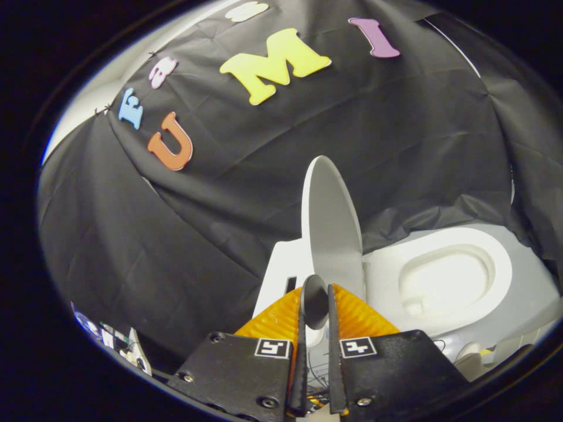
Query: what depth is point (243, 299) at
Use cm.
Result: 103.9 centimeters
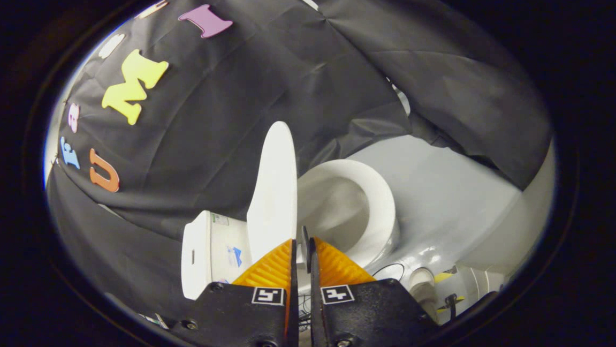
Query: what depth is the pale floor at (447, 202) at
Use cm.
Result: 48.2 centimeters
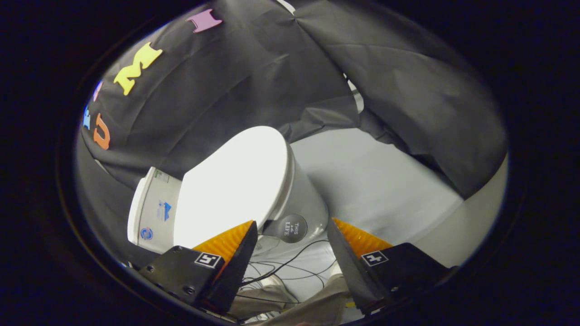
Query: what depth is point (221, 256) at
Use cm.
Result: 7.5 centimeters
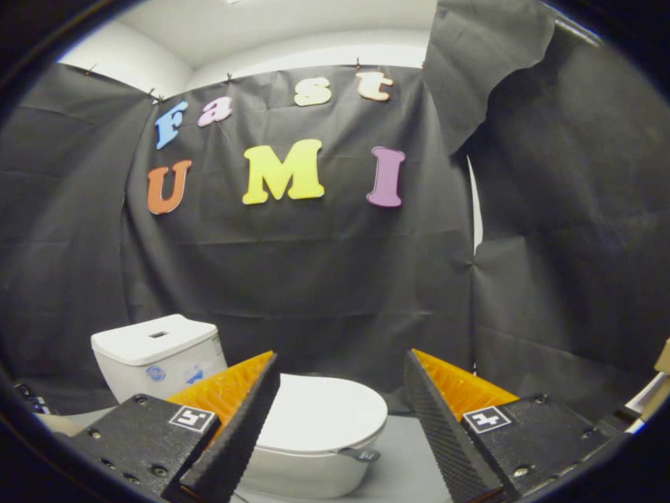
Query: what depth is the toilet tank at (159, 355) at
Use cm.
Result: 40.5 centimeters
